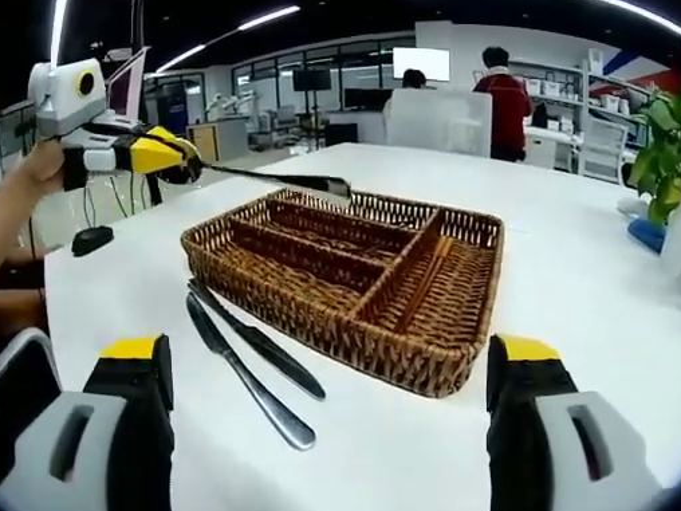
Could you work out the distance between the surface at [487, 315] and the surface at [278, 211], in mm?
It comes to 349 mm.
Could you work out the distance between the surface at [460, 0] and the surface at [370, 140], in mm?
It comes to 2922 mm.
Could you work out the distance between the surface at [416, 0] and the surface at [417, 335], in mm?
It comes to 5052 mm.
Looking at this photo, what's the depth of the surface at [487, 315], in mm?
About 192 mm from the camera.
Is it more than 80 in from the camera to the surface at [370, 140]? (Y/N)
Y
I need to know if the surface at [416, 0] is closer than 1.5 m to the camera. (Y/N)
N
